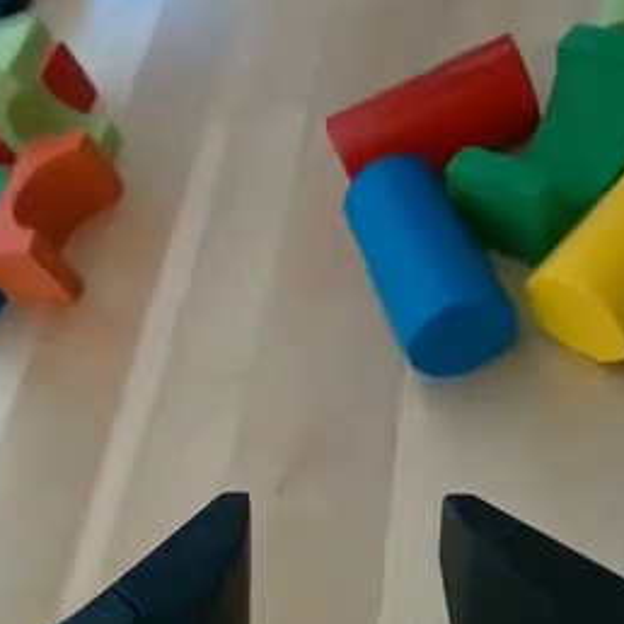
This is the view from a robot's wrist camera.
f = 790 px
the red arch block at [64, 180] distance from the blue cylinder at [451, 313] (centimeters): 17.5
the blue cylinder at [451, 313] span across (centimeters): 2.7
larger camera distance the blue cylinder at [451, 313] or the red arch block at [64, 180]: red arch block
